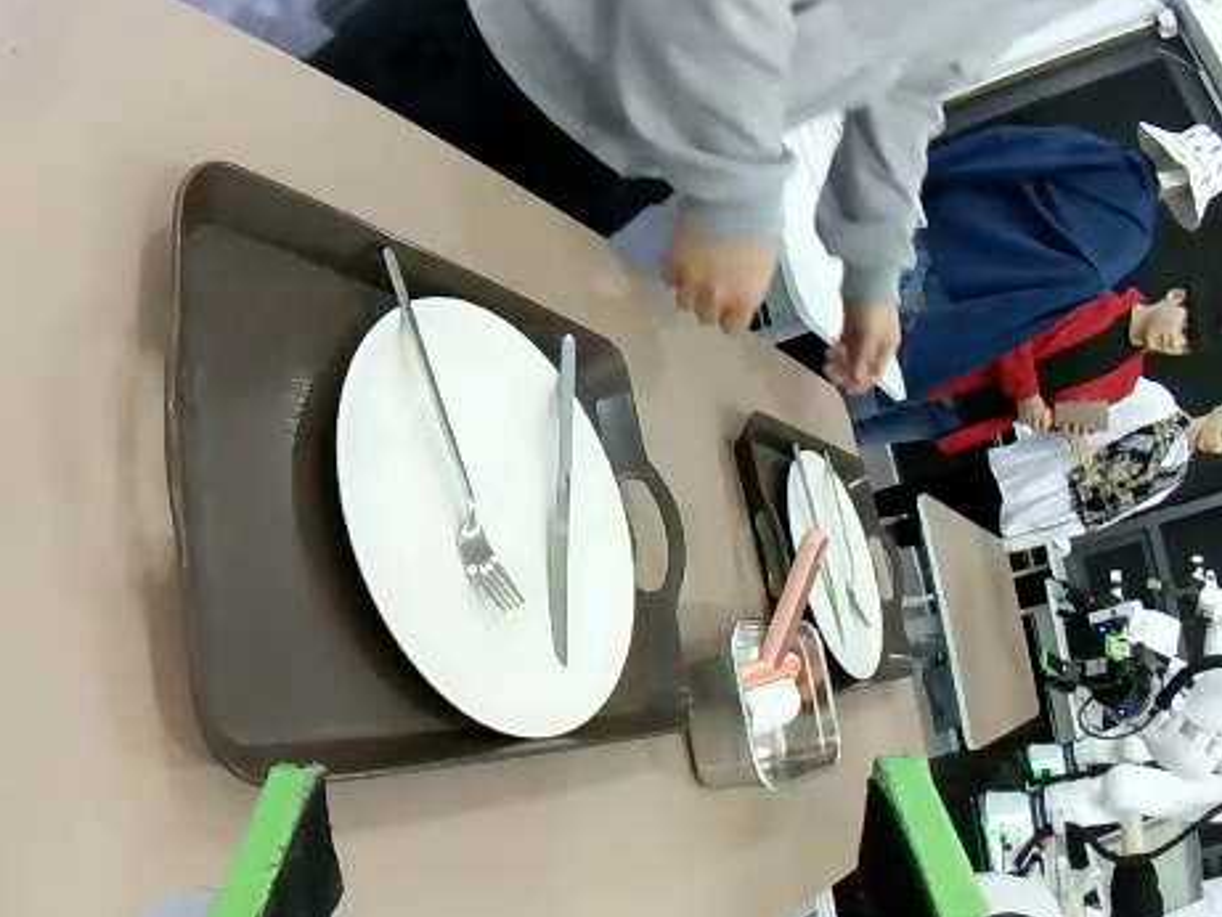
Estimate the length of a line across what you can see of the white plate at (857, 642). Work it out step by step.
True size ≈ 25.7 cm
Edge pixels: (805, 450), (865, 676)
Size in the image = sqrt((865 - 805)^2 + (676 - 450)^2) = 234 px
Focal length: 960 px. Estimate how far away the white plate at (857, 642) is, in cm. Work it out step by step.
Depth = focal length * true size / size in the image = 960 * 25.7 / 234 = 105.4 cm
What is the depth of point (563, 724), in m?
0.536
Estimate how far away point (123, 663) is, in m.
0.342
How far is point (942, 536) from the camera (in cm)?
228.1
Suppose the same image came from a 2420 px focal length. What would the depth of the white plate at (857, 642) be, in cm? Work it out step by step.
Depth = focal length * true size / size in the image = 2420 * 25.7 / 234 = 265.8 cm
